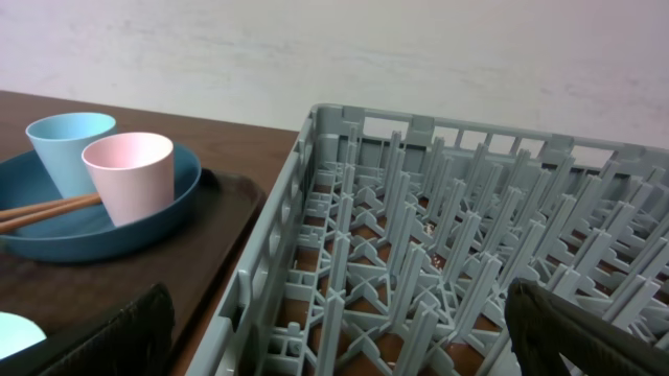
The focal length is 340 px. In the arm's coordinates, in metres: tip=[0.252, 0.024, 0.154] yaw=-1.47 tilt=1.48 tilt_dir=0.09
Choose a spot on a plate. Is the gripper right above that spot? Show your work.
Plate: pixel (77, 236)
Going straight down, the gripper lands: below the image
Offset right in the image ≈ -0.195 m
Offset up in the image ≈ 0.146 m
Image right, in the arm's axes = (cos(yaw), sin(yaw)) = (cos(-1.47), sin(-1.47)) = (0.101, -0.995)
Image up, in the arm's axes = (-sin(yaw), cos(yaw)) = (0.995, 0.101)
Move = offset right * image right + offset up * image up = -0.195 * (0.101, -0.995) + 0.146 * (0.995, 0.101) = (0.126, 0.209) m
New position = tip + move = (0.252, 0.024) + (0.126, 0.209) = (0.378, 0.233) m
Distance to move = sqrt(0.126^2 + 0.209^2) = 0.244 m
Lined up (within 0.02 m)? 0.244 >= 0.02, so no
